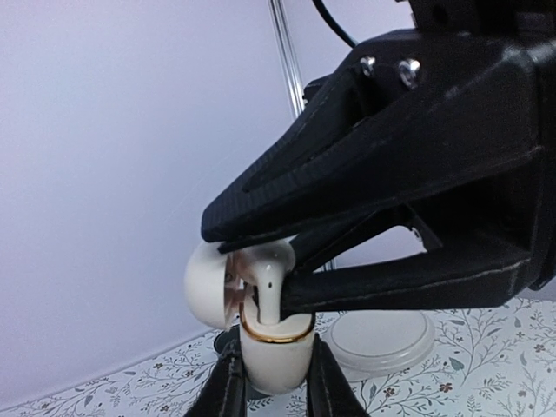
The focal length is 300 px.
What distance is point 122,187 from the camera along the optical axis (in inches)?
20.03

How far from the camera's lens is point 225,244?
0.073 metres

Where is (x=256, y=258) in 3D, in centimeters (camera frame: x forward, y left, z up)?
(7.7, 0.5, -1.4)

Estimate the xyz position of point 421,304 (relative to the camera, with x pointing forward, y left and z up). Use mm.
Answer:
(69, -39, -26)

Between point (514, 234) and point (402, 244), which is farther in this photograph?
point (402, 244)

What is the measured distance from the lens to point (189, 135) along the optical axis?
59.8 centimetres

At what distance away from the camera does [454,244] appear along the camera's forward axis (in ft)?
0.230

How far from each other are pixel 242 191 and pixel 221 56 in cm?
68.8

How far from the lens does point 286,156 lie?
0.077 meters

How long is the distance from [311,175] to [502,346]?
0.469m

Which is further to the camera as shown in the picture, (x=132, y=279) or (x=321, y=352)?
(x=132, y=279)

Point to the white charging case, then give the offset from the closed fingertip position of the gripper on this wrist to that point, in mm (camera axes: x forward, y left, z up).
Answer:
(276,352), offset (-21, 0, 12)

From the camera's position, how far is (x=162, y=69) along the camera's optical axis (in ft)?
1.819

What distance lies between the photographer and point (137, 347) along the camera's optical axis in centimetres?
50.4

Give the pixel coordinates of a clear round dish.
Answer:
(382,334)

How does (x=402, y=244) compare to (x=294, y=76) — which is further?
(x=294, y=76)

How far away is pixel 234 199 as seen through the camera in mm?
73

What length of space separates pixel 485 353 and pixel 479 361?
0.022 meters

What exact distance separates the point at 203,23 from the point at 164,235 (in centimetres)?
50.5
